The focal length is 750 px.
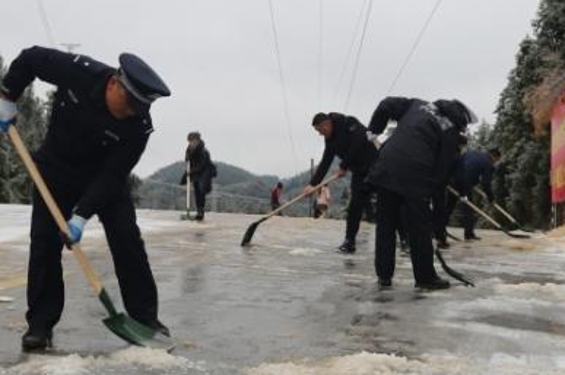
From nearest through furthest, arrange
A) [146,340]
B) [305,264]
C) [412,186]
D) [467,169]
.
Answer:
[146,340] → [412,186] → [305,264] → [467,169]

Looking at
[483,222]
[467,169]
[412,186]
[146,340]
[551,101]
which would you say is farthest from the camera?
[483,222]

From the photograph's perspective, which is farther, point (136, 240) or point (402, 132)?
point (402, 132)

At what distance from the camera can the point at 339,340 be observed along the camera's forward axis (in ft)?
13.1

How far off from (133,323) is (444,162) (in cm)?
322

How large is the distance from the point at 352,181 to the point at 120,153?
5.41 m

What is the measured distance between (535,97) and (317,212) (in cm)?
847

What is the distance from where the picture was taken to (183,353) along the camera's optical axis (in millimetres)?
3648

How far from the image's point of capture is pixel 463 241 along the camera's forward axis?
39.0 ft

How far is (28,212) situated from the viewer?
1515 centimetres

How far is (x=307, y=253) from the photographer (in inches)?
354

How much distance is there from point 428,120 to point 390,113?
0.42 metres

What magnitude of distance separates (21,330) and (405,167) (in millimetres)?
3200

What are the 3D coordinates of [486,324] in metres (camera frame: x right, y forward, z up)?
(1.23, 4.45, -0.83)

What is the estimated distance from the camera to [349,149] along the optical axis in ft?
28.3

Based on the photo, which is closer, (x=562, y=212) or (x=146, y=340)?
(x=146, y=340)

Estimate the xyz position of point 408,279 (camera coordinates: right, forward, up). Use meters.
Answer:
(1.14, 6.74, -0.83)

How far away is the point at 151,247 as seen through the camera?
906cm

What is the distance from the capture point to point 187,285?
6094 mm

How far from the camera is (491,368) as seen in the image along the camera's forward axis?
3.31 meters

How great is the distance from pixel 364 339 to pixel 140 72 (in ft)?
5.95

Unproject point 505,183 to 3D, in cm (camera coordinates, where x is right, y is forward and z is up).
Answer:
(854, 2814, 17)

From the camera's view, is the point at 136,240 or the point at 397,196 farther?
the point at 397,196
